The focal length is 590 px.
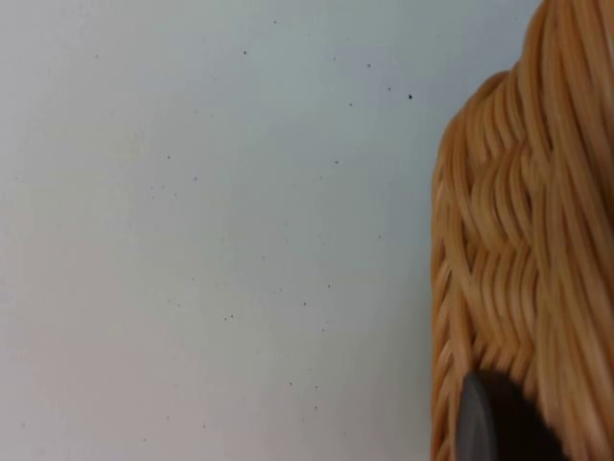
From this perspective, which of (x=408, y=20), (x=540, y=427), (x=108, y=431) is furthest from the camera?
(x=408, y=20)

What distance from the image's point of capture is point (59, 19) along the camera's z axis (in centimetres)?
21.8

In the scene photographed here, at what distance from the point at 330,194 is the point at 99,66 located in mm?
101

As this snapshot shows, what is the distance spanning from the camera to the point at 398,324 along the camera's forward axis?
9.65 inches

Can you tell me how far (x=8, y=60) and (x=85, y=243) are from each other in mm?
69

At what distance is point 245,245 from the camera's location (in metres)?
0.231

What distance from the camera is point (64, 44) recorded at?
0.217m

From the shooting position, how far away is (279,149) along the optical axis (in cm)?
24.4

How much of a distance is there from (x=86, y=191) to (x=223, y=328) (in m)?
0.069

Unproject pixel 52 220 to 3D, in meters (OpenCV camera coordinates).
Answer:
(-0.088, -0.007, 0.201)

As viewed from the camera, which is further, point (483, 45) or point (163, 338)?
point (483, 45)

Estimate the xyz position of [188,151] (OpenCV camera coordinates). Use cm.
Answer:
(-4.8, -3.5, 23.0)

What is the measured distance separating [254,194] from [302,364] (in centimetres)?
7.0

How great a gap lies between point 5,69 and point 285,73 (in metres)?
0.108

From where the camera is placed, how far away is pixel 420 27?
0.976ft

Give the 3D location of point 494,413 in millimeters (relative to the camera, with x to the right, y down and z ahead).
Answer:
(30, 28, 98)

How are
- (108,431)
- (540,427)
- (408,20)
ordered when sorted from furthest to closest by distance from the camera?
(408,20) > (108,431) > (540,427)

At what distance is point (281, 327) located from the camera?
22.9 cm

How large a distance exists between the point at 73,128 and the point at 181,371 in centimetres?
9.5

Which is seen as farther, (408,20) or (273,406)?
(408,20)

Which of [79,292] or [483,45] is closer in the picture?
[79,292]

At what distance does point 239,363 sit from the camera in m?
0.221

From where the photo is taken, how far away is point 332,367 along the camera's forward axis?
0.231 meters
